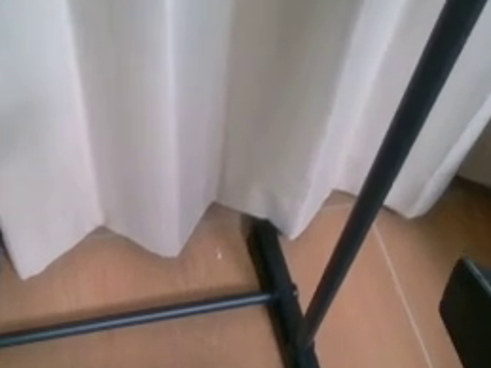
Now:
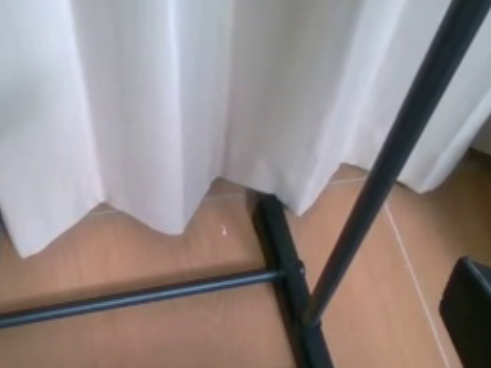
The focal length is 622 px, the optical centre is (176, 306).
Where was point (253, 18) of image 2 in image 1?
[246, 50]
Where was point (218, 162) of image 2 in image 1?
[214, 186]
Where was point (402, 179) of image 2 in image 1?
[391, 203]
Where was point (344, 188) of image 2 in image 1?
[335, 213]
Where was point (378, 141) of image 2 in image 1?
[366, 165]
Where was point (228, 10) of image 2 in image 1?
[223, 43]
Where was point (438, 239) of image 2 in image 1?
[428, 264]
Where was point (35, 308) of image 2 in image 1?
[33, 328]
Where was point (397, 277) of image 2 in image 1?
[387, 300]
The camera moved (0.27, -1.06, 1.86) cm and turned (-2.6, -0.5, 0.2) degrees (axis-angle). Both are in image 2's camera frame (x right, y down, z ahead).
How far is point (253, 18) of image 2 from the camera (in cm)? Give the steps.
Same point in image 1: (246, 50)
Lens distortion: small
With the camera's turn undone = (246, 50) rotated by (2.6, 0.5, -0.2) degrees = (252, 16)
Parallax in y = 16 - 18 = -2 px, too small to triangulate
Depth: about 63.5 cm
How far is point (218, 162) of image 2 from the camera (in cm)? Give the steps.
Same point in image 1: (214, 186)
Lens distortion: small
With the camera's turn undone = (214, 186) rotated by (2.6, 0.5, -0.2) degrees = (219, 156)
Parallax in y = 156 - 162 = -6 px, too small to triangulate
Depth: about 85.1 cm
